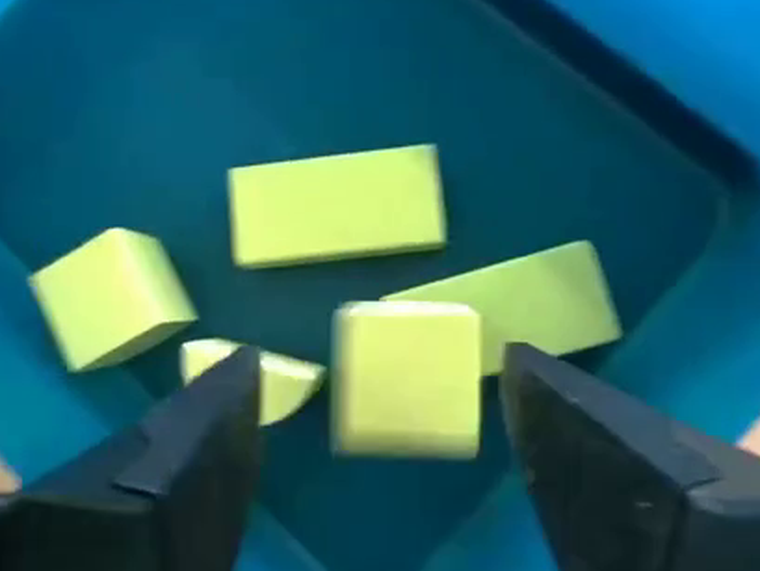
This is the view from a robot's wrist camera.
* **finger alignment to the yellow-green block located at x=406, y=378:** right: 0.6 cm, then down: 1.6 cm
